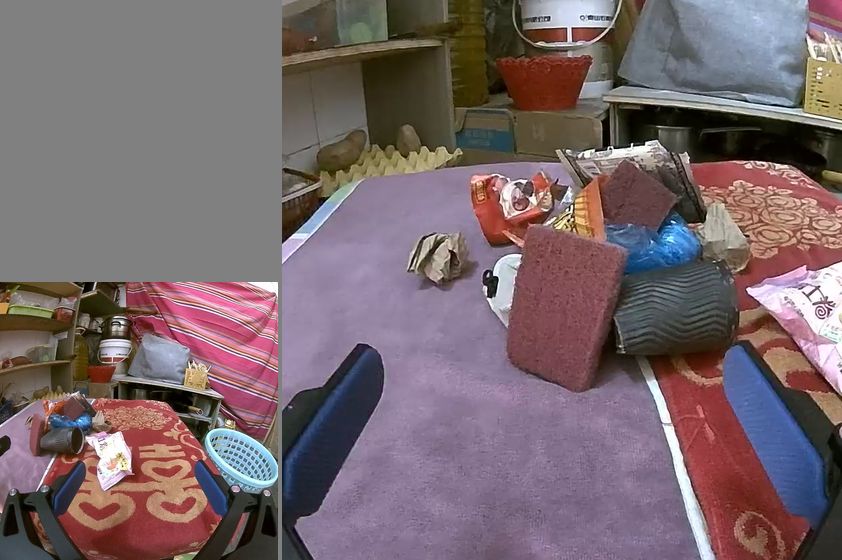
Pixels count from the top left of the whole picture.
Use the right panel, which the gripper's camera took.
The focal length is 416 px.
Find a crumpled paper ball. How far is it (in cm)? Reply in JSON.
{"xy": [437, 255], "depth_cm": 32.7}
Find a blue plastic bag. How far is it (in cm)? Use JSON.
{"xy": [655, 242], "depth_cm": 29.1}
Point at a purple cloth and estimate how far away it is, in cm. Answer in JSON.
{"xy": [417, 409], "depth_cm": 21.0}
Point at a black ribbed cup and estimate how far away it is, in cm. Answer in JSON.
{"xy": [675, 309], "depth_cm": 21.8}
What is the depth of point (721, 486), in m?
0.156
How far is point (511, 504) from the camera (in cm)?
15.8
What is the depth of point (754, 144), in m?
1.063
